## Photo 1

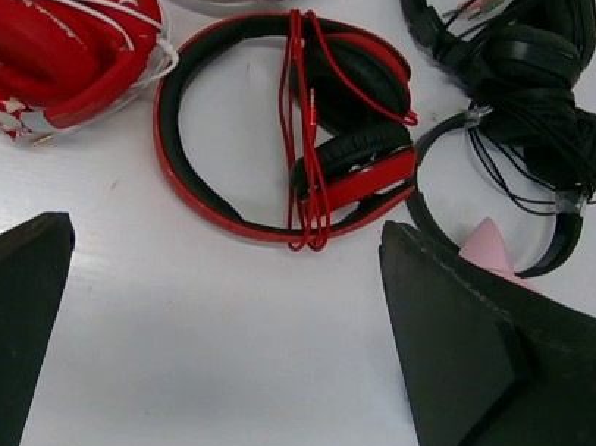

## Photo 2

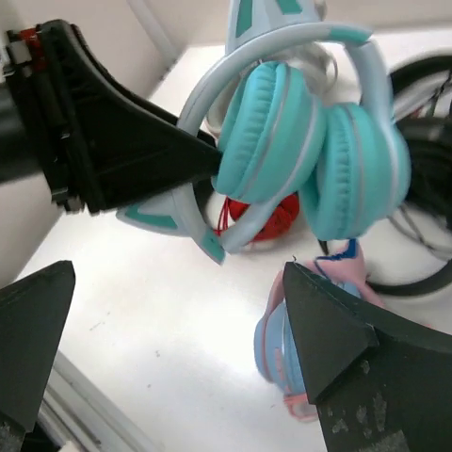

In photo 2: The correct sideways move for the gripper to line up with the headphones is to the right.
